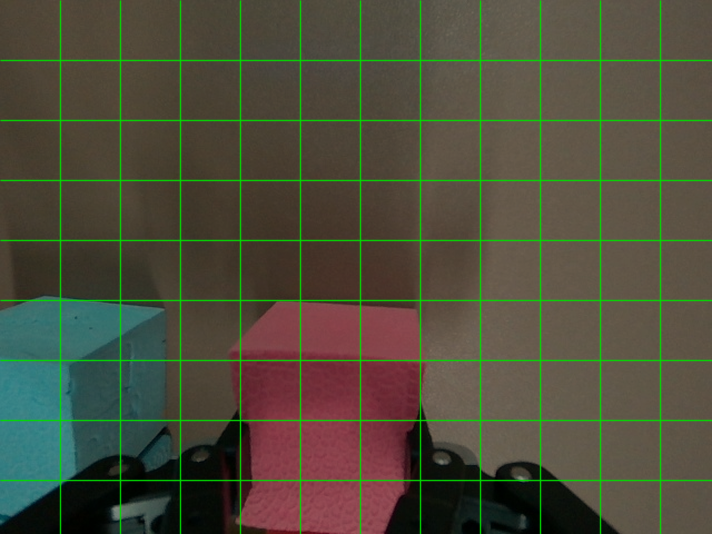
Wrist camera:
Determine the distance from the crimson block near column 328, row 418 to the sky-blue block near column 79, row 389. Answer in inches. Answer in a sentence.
The direct distance between the crimson block near column 328, row 418 and the sky-blue block near column 79, row 389 works out to 3.3in.
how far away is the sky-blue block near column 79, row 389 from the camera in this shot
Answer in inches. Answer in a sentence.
The estimated depth of the sky-blue block near column 79, row 389 from the camera is 5.5in.
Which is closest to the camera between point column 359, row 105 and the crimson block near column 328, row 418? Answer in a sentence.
Between point column 359, row 105 and the crimson block near column 328, row 418, the lens is nearest to the crimson block near column 328, row 418.
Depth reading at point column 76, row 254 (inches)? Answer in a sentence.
The distance between the camera and point column 76, row 254 comes out to 7.5in.
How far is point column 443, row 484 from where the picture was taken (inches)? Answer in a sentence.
In camera coordinates, point column 443, row 484 has a depth of 4.1in.
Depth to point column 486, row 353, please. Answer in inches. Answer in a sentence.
Looking through the camera, point column 486, row 353 is about 7.3in away.
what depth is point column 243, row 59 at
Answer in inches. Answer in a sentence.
Seen from the camera, point column 243, row 59 lies at a depth of 6.7in.
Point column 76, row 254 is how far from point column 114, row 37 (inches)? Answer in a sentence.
The actual distance between point column 114, row 37 and point column 76, row 254 is close to 3.6in.
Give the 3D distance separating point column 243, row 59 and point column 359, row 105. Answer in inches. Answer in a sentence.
The distance from point column 243, row 59 to point column 359, row 105 is 2.0in.
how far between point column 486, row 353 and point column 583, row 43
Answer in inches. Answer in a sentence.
Point column 486, row 353 and point column 583, row 43 are 5.0in apart.
